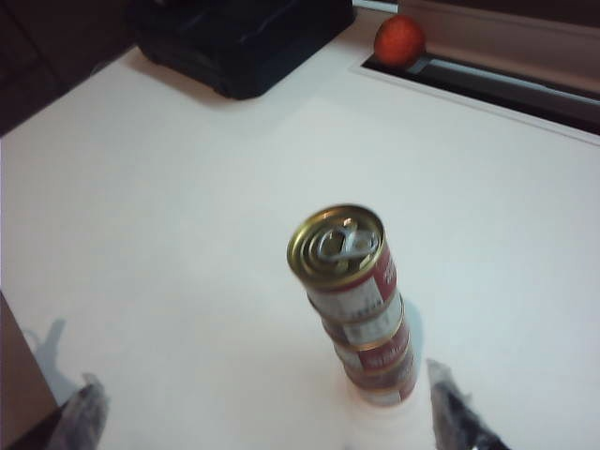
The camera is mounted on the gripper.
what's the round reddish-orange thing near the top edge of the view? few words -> a ball or round fruit
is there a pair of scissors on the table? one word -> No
Not the pixel distance, the real one: how far is the gold-ringed lid near (x=337, y=246) from the spot at pixel (x=544, y=348)? -> Around 0.221 metres.
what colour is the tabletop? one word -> White
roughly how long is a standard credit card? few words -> about 8.5 cm
